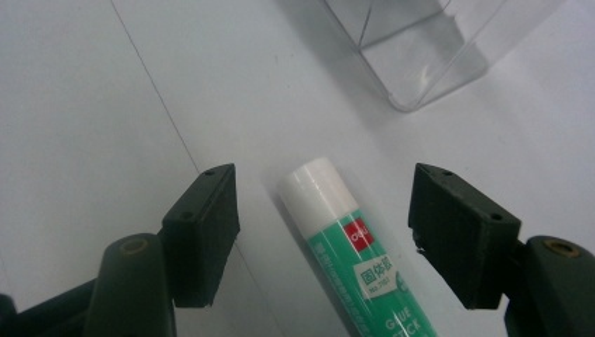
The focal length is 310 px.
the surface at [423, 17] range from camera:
7in
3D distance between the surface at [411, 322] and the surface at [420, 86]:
4in
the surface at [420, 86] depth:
6in
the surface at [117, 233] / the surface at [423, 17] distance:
8in
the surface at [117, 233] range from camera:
5in
